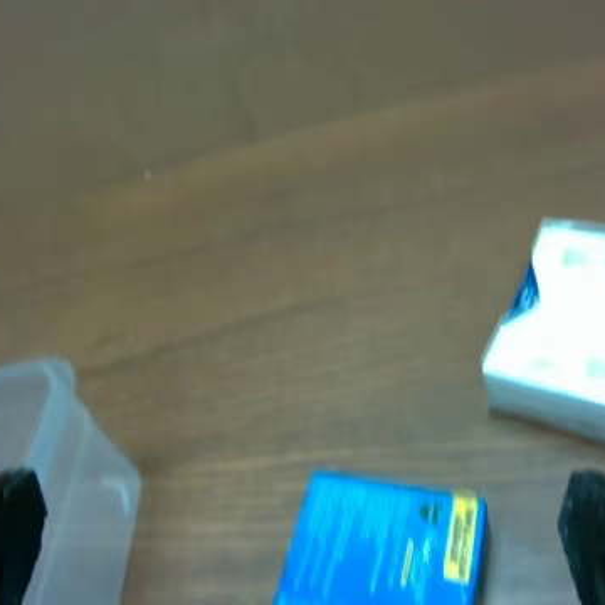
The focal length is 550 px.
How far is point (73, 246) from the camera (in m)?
0.538
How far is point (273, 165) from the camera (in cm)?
53.0
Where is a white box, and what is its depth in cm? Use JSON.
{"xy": [585, 350], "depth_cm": 25.5}
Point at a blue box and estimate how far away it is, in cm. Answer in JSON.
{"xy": [390, 538], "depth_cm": 23.2}
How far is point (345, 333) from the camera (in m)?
0.357
